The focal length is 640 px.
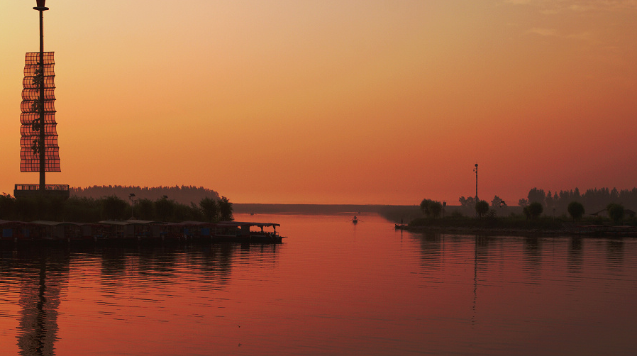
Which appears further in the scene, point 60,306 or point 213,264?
point 213,264

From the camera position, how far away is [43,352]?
29462mm

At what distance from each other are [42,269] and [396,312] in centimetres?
4337

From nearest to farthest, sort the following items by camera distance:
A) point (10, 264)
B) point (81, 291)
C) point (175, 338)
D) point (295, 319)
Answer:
1. point (175, 338)
2. point (295, 319)
3. point (81, 291)
4. point (10, 264)

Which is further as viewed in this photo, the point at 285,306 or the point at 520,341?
the point at 285,306

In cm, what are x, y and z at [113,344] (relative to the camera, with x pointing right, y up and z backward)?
(-1005, -815, -3149)

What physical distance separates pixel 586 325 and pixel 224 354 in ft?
74.2

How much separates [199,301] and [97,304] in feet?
23.0

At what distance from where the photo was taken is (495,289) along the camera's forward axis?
5657cm

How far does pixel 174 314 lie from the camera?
132 feet

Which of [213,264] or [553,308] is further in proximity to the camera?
[213,264]

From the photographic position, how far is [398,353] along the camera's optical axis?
3030 centimetres

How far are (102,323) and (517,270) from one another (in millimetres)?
52563

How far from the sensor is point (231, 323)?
37616mm

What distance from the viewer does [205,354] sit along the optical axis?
29.5 meters

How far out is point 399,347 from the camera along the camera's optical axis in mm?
31721

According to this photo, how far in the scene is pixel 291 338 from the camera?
110ft

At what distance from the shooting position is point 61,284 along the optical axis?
2198 inches

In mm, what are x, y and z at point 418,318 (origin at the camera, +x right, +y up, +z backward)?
(6342, -8862, -40621)

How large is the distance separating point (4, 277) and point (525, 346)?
159 feet

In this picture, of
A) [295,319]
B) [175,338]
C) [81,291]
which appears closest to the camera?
[175,338]

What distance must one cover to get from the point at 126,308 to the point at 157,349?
13434 millimetres

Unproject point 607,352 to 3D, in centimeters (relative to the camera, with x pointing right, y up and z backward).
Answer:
(1425, -859, -3167)
